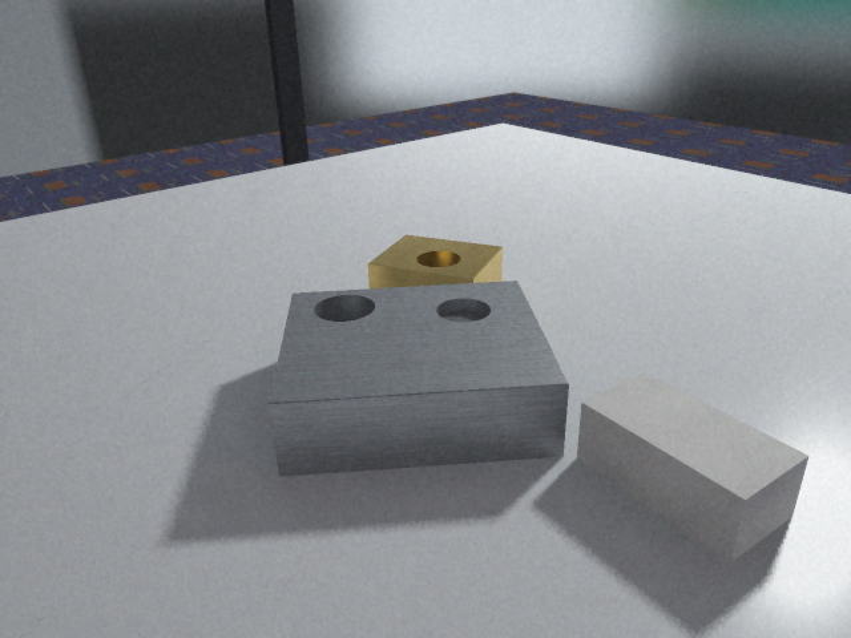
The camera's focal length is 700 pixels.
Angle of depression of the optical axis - 27°
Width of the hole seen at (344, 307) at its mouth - 1.3 inches
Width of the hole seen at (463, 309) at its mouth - 1.1 inches
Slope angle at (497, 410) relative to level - 90°
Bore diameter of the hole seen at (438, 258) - 1.1 inches
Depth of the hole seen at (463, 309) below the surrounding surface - 0.3 inches
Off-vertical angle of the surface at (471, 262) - 90°
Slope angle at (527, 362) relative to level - 0°
